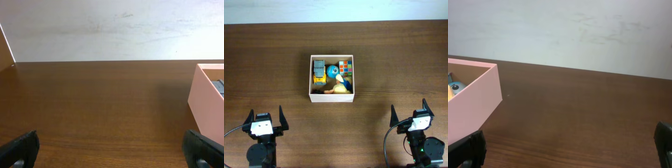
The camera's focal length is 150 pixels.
Question: I'd like the distance from the camera to the spot at 162,30.
Answer: 543 millimetres.

Question: I'd like the distance from the camera to the pale wall at 125,28.
Answer: 556 millimetres.

Question: I'd like the distance from the camera to the container at 217,112.
Answer: 230 millimetres.

Question: I'd like the distance from the camera to the spot at 142,149.
Answer: 275 millimetres.

Question: I'd like the distance from the camera to the spot at 19,145.
Answer: 76 millimetres.

Question: I'd like the distance from the camera to the spot at 38,70.
Answer: 607 millimetres.

